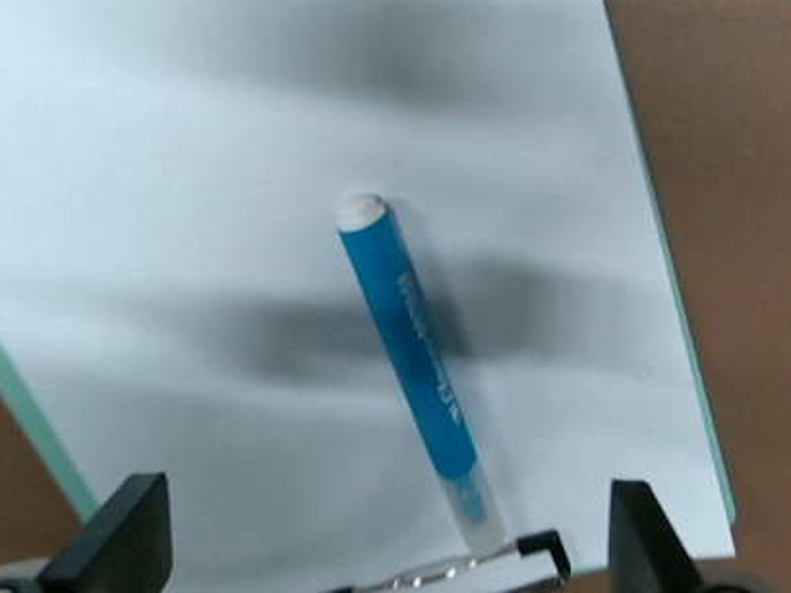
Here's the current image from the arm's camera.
After spinning the image a full circle, would the clipboard at (209,49) lie right or left of centre? Answer: left
In a left-to-right mirrored copy of this picture, which half holds the part of the clipboard at (209,49): right or left? Answer: right
